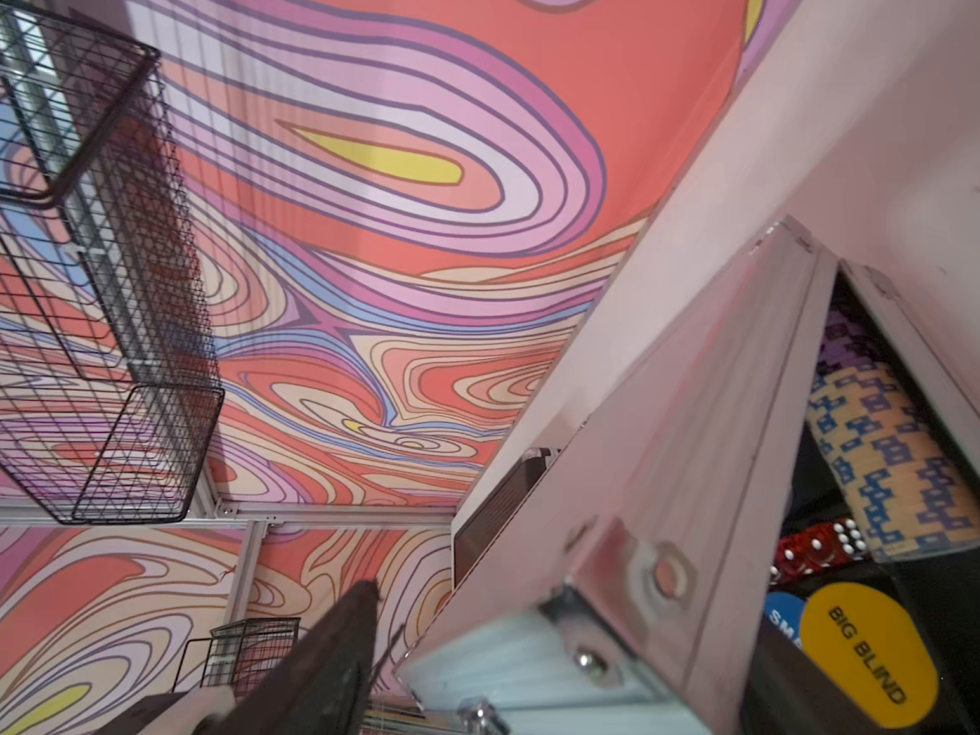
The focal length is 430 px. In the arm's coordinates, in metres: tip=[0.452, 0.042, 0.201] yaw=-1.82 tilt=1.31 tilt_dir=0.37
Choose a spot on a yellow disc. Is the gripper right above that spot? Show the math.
Yellow disc: at (868, 654)
Going straight down, the gripper lands at: (972, 598)
Gap right in the picture ≈ -0.046 m
Gap up in the picture ≈ -0.023 m
Picture right, in the arm's axes = (cos(yaw), sin(yaw)) = (cos(-1.82), sin(-1.82)) = (-0.247, -0.969)
Picture up, in the arm's axes = (-sin(yaw), cos(yaw)) = (0.969, -0.247)
Move = gap right × picture right + gap up × picture up = -0.046 × (-0.247, -0.969) + (-0.023) × (0.969, -0.247) = (-0.011, 0.050) m
Target = tip + move = (0.452, 0.042) + (-0.011, 0.050) = (0.441, 0.092) m
Distance to move = √((-0.011)² + 0.050²) = 0.051 m
Lined up (within 0.02 m)? 0.051 ≥ 0.02, so no
